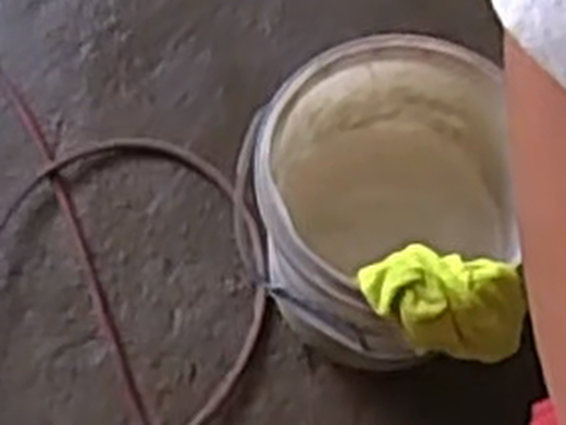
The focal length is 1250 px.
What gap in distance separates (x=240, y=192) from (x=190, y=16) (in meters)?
0.330

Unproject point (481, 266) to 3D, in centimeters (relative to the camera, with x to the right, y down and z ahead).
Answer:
(18.2, 4.9, 117.4)

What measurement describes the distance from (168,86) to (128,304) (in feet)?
0.946

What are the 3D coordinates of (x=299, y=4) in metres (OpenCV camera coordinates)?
(0.023, -0.276, 1.650)

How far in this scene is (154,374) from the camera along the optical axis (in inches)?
57.79

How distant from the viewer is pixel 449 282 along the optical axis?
3.824 ft

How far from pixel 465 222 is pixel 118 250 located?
415 mm

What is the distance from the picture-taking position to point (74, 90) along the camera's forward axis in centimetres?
158.2

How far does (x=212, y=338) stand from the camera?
1485 millimetres

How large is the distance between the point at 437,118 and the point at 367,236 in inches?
6.15

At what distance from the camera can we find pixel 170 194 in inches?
60.54

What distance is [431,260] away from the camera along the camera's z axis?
1.173 metres

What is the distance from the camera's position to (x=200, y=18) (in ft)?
5.361

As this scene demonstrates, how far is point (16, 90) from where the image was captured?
1579 millimetres

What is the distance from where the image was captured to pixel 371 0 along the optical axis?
1.646m

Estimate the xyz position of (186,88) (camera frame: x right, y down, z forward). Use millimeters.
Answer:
(-124, -158, 1587)

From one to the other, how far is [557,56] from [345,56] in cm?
96.6
